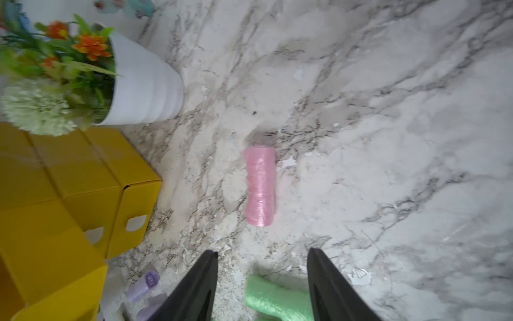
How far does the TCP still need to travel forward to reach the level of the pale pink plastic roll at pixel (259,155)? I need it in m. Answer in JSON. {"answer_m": 0.149}
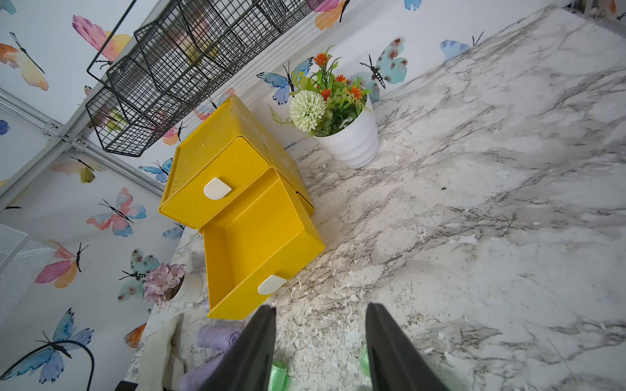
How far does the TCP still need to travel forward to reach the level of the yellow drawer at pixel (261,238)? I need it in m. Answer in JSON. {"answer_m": 0.262}
